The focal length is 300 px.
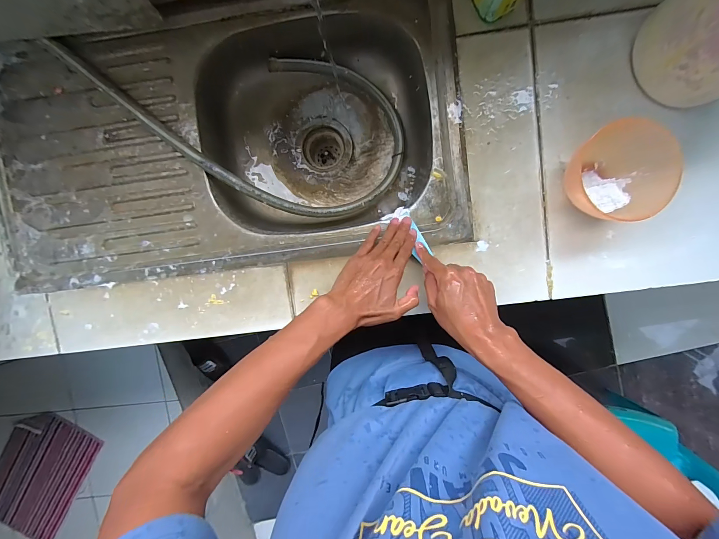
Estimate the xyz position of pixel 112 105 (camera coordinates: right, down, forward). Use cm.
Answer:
(-37.8, -25.1, 46.8)

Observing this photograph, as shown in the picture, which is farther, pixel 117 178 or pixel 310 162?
pixel 310 162

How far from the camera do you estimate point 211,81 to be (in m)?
0.482

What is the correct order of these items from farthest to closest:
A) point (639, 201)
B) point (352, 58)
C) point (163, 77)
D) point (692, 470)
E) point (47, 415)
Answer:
point (47, 415) → point (692, 470) → point (352, 58) → point (163, 77) → point (639, 201)

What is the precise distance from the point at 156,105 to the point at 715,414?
2236 millimetres

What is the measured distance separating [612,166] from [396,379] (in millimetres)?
428

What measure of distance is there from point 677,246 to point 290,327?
590 mm

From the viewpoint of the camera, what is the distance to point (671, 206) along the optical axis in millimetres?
458

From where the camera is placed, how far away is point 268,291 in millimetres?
483

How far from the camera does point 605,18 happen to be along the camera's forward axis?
0.428m

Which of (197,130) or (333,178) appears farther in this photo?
(333,178)

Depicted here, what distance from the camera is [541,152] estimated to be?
17.71 inches

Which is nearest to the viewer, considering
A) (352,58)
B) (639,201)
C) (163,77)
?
(639,201)

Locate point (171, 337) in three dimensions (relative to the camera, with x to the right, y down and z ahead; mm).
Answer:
(-313, 113, 507)

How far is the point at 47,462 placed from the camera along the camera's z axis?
134.6cm

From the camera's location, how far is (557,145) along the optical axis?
0.447m

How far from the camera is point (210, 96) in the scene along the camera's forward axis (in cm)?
48.8

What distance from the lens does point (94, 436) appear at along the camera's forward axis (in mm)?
1348

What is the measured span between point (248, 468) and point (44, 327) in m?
1.244

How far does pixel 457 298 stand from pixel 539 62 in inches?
14.47

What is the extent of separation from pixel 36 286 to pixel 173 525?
0.510m

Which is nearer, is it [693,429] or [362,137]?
[362,137]

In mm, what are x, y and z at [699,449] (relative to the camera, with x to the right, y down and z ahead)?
(1500, 795, 1343)
